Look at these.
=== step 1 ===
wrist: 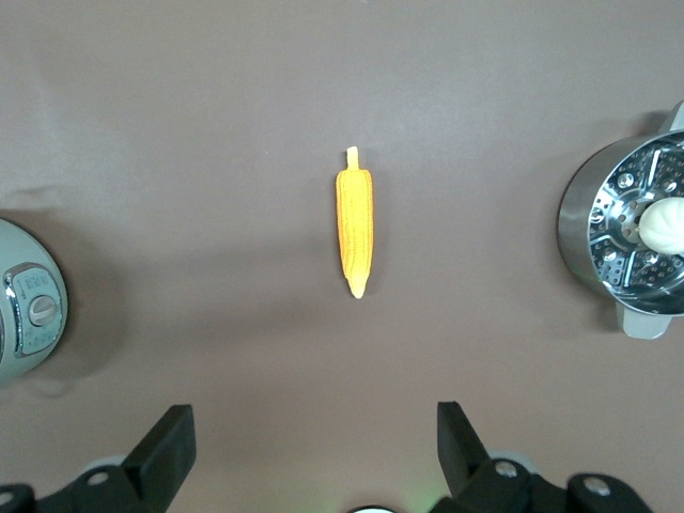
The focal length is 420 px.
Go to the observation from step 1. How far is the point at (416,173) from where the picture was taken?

Roughly 0.579 m.

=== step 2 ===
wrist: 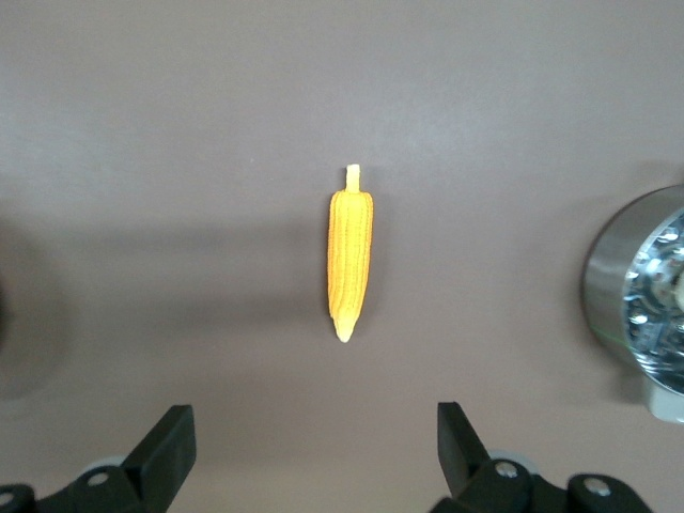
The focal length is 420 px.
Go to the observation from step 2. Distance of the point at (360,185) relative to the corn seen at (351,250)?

Roughly 0.084 m.

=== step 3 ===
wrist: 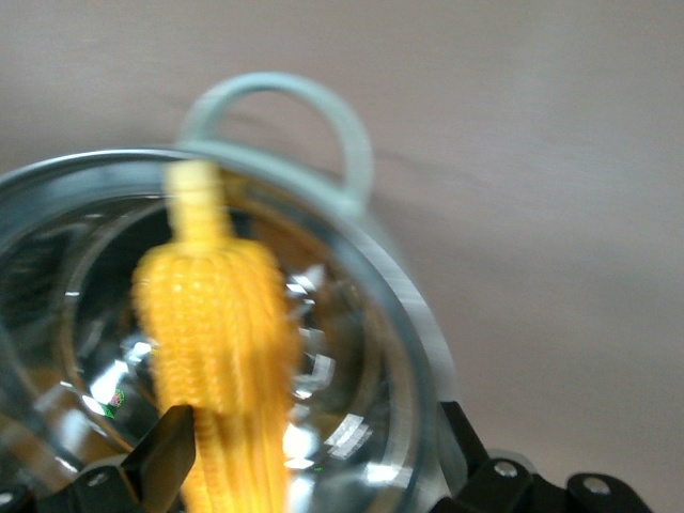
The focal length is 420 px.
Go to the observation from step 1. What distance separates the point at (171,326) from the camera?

Roughly 0.627 m.

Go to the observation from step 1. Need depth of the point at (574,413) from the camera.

Roughly 0.646 m.

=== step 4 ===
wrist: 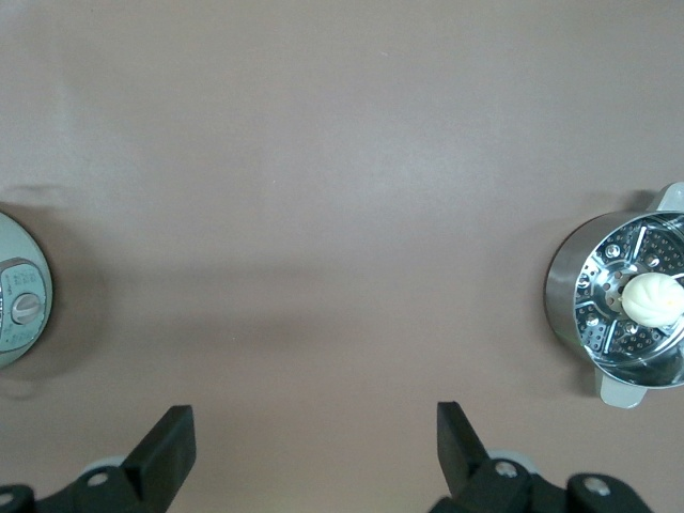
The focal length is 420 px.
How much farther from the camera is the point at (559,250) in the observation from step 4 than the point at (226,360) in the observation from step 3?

0.449 m.

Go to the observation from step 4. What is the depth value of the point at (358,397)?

Roughly 0.628 m.

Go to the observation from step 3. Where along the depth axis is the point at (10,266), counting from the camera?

Roughly 0.199 m.

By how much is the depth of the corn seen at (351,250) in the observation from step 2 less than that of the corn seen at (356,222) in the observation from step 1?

0.100 m.

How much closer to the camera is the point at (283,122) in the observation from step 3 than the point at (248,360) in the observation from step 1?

0.364 m.

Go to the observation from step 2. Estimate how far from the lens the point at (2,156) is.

Roughly 0.476 m.

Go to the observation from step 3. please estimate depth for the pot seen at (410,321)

Roughly 0.170 m.

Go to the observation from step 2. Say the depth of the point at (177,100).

Roughly 0.462 m.

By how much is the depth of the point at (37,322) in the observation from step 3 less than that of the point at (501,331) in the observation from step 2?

0.284 m.

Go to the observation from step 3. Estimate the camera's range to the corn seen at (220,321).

Roughly 0.149 m.

